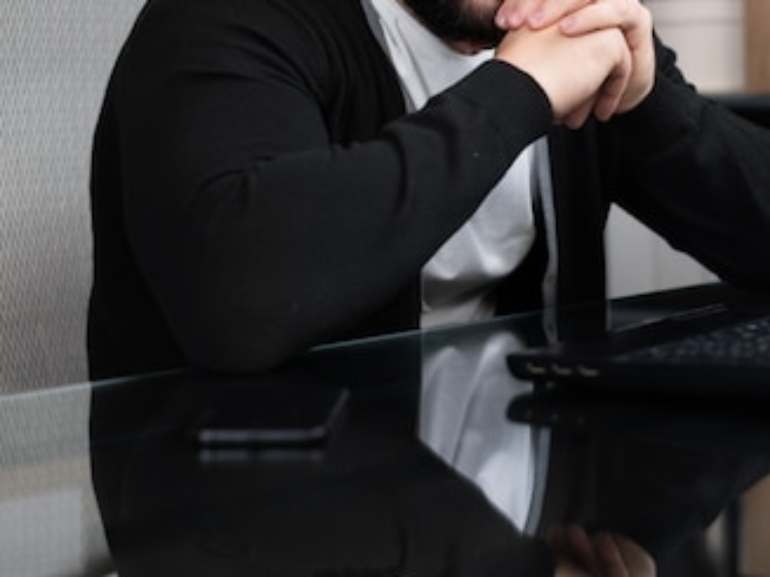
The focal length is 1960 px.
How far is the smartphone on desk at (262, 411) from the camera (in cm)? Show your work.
Endpoints: (201, 415), (343, 413)
Actual size: about 7.1 cm
Apparent size = sqrt((343 - 201)^2 + (415 - 413)^2) = 142 px
Distance = focal length * actual size / apparent size = 1960 * 7.1 / 142 = 98.0 cm
